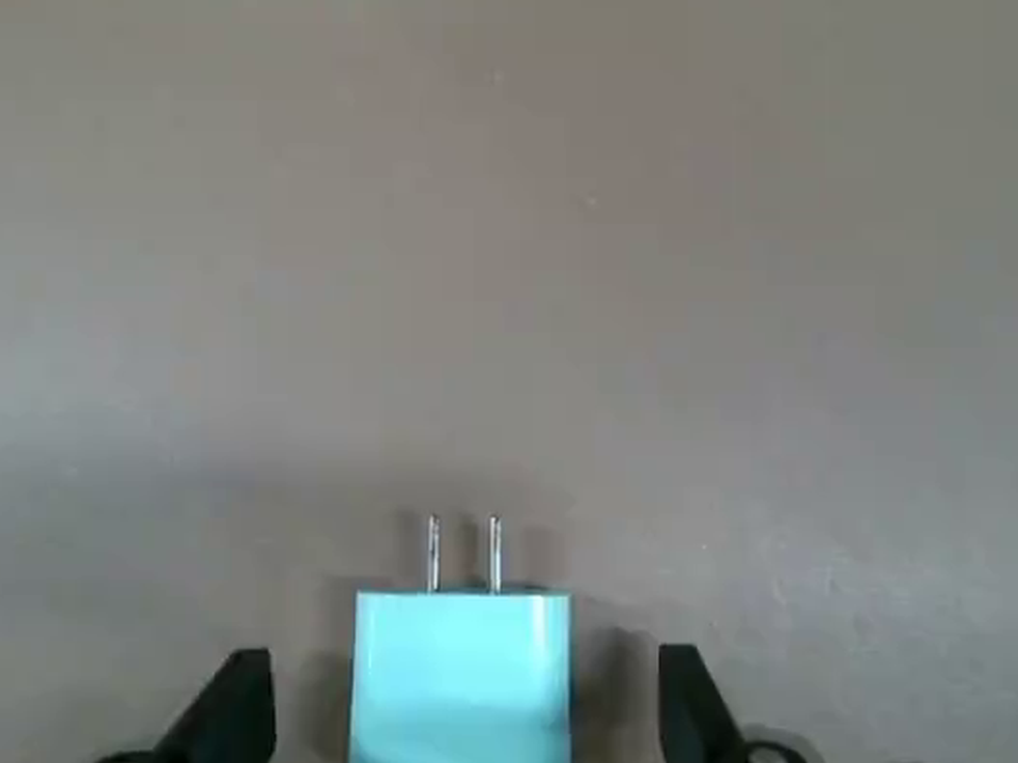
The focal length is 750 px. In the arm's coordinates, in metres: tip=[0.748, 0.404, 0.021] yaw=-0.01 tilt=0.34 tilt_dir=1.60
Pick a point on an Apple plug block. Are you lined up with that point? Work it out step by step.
Apple plug block: at (462, 721)
Spot straight below the gripper: (471, 659)
Error right in the picture ~ -0.001 m
Error up in the picture ~ -0.010 m
Picture right, in the arm's axes = (cos(yaw), sin(yaw)) = (cos(-0.01), sin(-0.01)) = (1.000, -0.010)
Picture up, in the arm's axes = (-sin(yaw), cos(yaw)) = (0.010, 1.000)
Move = error right * picture right + error up * picture up = -0.001 * (1.000, -0.010) + (-0.010) * (0.010, 1.000) = (-0.001, -0.010) m
Goal = tip + move = (0.748, 0.404) + (-0.001, -0.010) = (0.747, 0.394) m
Distance to move = sqrt((-0.001)**2 + (-0.010)**2) = 0.010 m
Lined up (within 0.02 m)? 0.010 < 0.02, so yes
